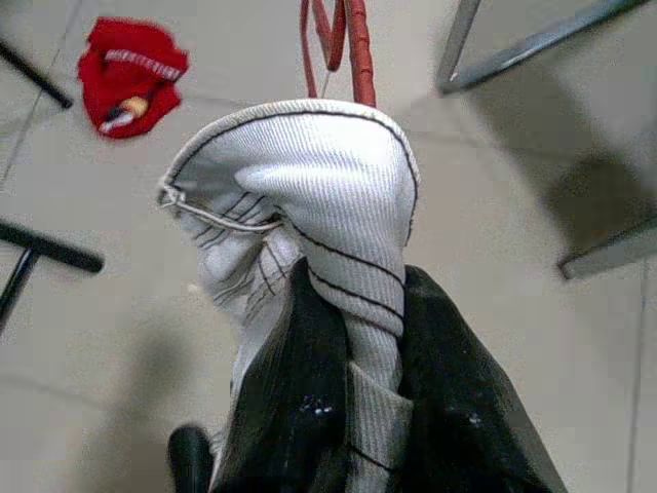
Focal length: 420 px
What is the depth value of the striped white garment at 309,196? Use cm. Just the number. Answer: 6.5
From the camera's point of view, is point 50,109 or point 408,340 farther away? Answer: point 50,109
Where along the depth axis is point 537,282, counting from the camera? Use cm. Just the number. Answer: 69.1
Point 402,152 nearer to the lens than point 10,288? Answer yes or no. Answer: Yes
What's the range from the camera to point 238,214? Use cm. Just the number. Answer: 10.4
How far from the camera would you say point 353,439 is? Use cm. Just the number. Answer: 6.1
